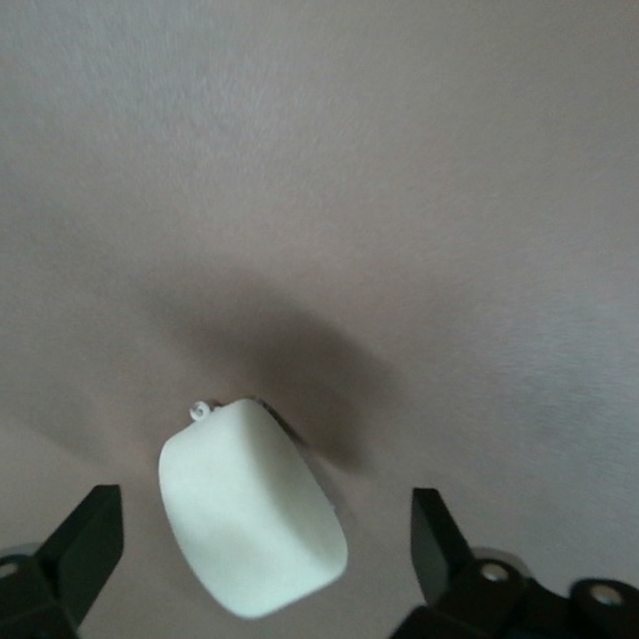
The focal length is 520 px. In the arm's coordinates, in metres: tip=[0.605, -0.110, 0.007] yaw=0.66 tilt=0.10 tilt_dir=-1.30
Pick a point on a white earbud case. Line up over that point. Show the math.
White earbud case: at (250, 525)
Going straight down, the gripper lands at: (265, 520)
Gap right in the picture: about -0.002 m
Gap up in the picture: about 0.010 m
Picture right, in the arm's axes = (cos(yaw), sin(yaw)) = (cos(0.66), sin(0.66)) = (0.790, 0.613)
Picture up, in the arm's axes = (-sin(yaw), cos(yaw)) = (-0.613, 0.790)
Move = gap right * picture right + gap up * picture up = -0.002 * (0.790, 0.613) + 0.010 * (-0.613, 0.790) = (-0.008, 0.007) m
Goal = tip + move = (0.605, -0.110) + (-0.008, 0.007) = (0.597, -0.103) m
Distance to move = sqrt((-0.008)^2 + 0.007^2) = 0.011 m
Lined up to begin with (within 0.02 m)? 0.011 < 0.02, so yes
